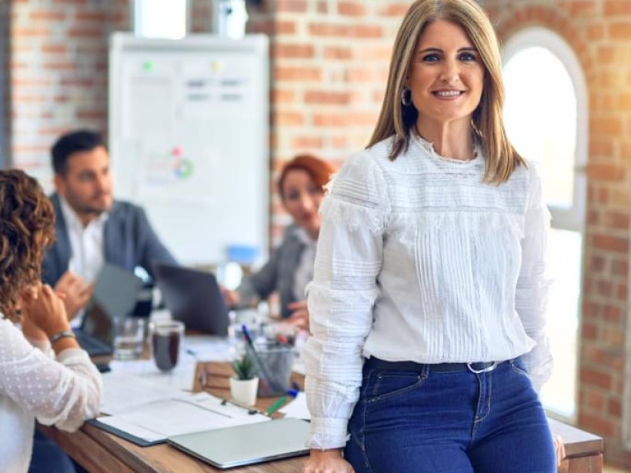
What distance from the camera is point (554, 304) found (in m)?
4.90

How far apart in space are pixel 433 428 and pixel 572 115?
3115 millimetres

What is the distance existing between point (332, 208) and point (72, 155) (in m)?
2.20

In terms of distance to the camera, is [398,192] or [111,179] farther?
[111,179]

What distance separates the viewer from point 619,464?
4.24m

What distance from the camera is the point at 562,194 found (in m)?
4.63

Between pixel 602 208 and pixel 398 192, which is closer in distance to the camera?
pixel 398 192

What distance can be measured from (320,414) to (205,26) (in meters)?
4.32

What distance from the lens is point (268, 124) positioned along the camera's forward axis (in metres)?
4.66

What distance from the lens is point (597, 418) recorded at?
437 centimetres

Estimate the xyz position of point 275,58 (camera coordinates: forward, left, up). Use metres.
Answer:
(4.56, 0.17, 0.75)

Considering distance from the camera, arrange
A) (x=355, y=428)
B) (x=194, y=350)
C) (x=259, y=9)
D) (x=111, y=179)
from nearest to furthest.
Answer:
(x=355, y=428) → (x=194, y=350) → (x=111, y=179) → (x=259, y=9)

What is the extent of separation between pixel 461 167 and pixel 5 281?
3.20ft

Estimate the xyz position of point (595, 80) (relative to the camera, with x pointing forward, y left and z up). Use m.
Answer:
(4.25, -1.09, 0.61)

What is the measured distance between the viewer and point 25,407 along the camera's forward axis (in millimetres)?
2195

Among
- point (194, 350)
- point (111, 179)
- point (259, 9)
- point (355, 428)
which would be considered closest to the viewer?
point (355, 428)

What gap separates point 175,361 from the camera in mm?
2702

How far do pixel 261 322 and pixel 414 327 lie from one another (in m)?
1.31

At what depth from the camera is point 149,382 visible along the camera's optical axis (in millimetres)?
2585

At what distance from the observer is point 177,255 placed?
4.86 m

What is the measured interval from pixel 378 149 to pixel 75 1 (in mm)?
4858

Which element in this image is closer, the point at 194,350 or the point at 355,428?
the point at 355,428

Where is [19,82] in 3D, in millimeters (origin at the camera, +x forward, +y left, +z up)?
(6034, 1664, 866)
